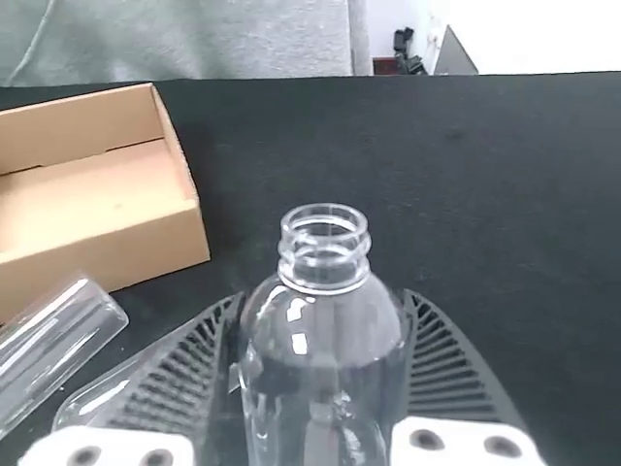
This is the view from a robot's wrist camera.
* **the point at (267, 299) z-depth:** 11.2 cm
* **range to the uncapped bottle at (325, 243):** 10.1 cm
* **the point at (222, 202) camera depth:** 31.7 cm
* **viewer distance to the point at (453, 82):** 40.9 cm
* **shallower of the point at (385, 137) and the point at (531, 368):** the point at (531, 368)
* **nearer to lens (the point at (334, 174) / the point at (293, 112)):** the point at (334, 174)
